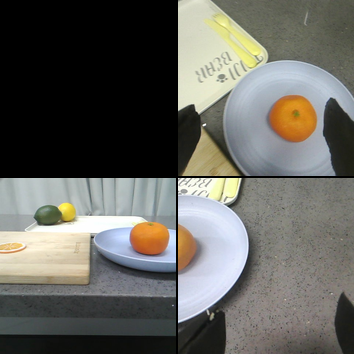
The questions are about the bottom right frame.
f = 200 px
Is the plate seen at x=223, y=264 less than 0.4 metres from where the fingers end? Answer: yes
